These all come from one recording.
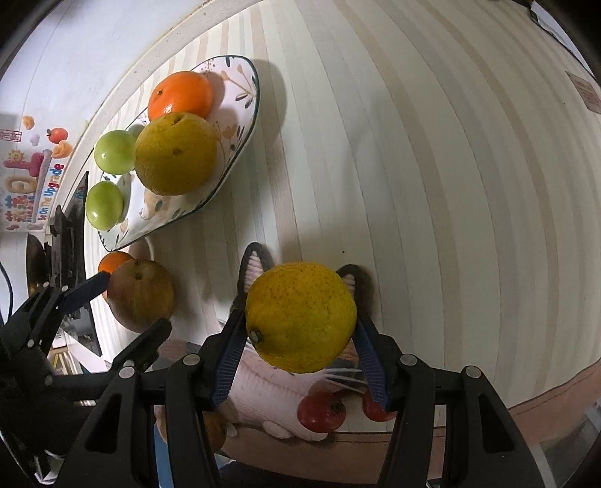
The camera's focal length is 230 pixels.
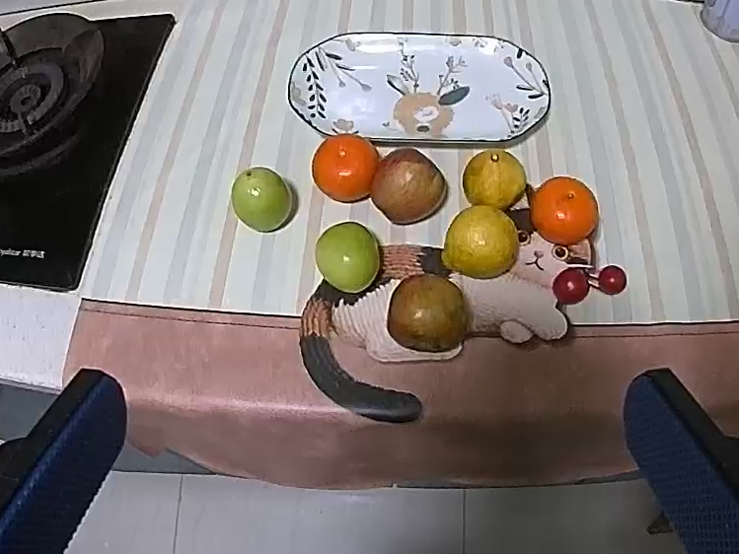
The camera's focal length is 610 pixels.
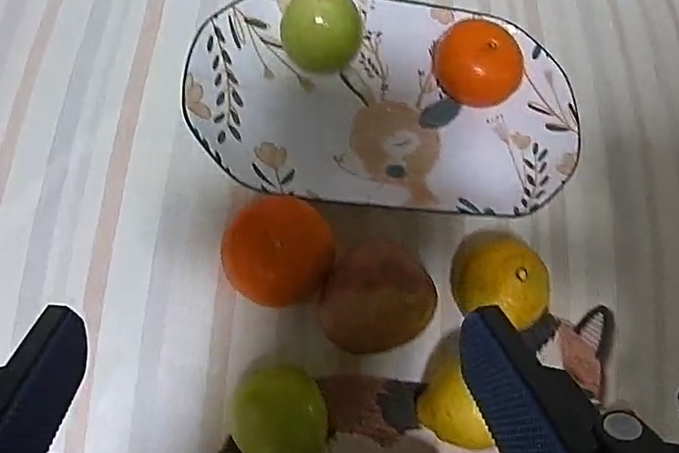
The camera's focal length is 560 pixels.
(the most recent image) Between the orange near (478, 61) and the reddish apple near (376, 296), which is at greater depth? The orange.
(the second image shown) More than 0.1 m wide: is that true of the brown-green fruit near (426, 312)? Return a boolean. False
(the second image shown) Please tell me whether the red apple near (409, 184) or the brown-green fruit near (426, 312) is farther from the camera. The red apple.
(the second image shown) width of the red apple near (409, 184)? 0.066 m.
